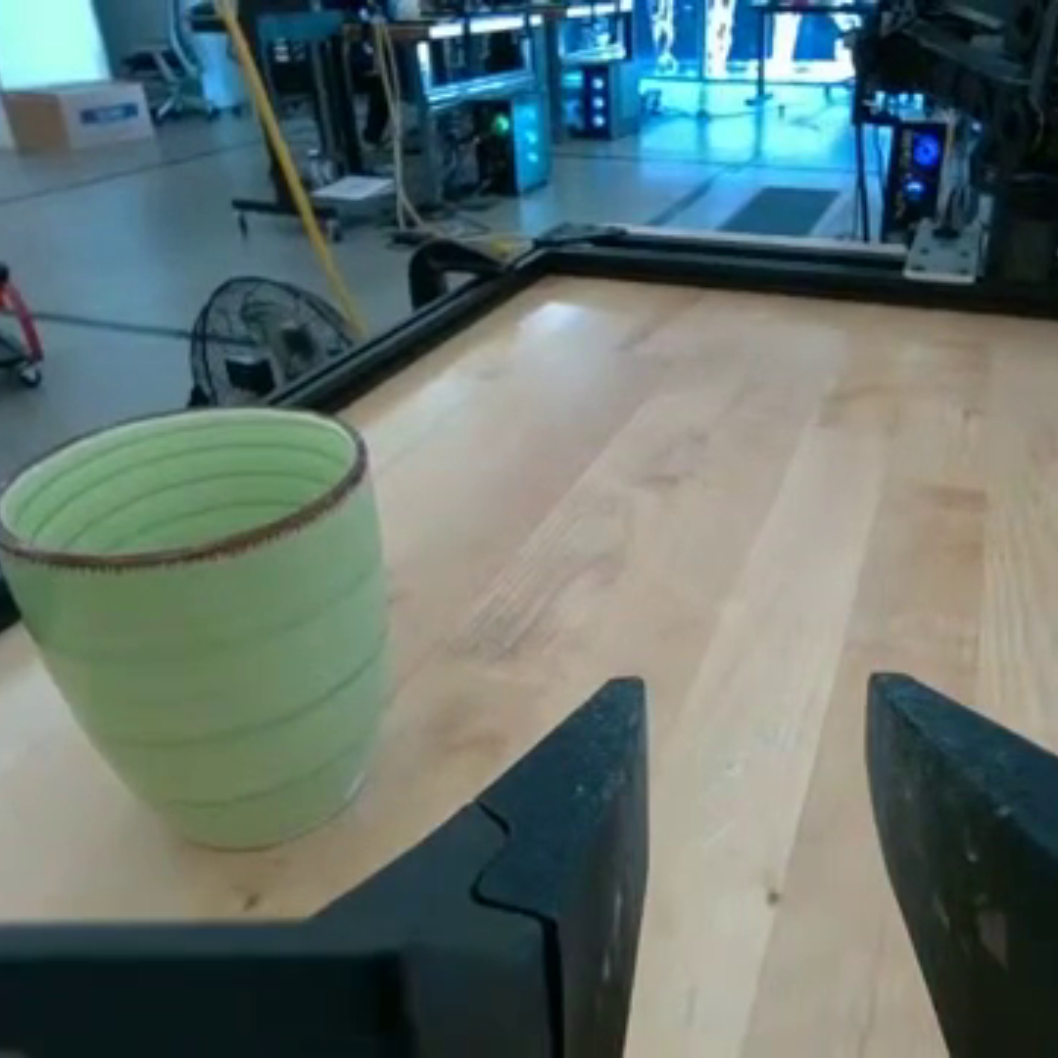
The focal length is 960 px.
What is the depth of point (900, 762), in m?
0.094
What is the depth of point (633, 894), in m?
0.091
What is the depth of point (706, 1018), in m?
0.223
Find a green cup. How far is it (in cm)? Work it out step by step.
Pixel: (233, 489)
Edges: (164, 415), (236, 847)
Size in the image = sqrt((236 - 164)^2 + (847 - 415)^2) = 438 px
Real size ≈ 12.1 cm
Distance from the camera = focal length * real size / size in the image = 960 * 12.1 / 438 = 26.5 cm
